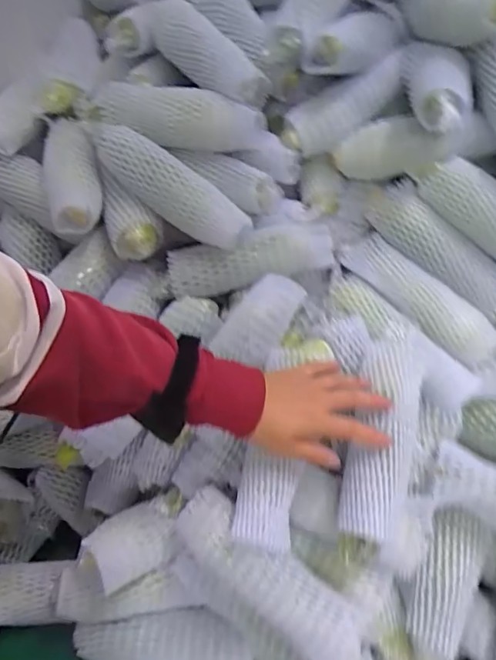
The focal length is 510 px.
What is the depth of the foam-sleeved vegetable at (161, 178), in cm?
62.6
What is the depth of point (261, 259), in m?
0.627
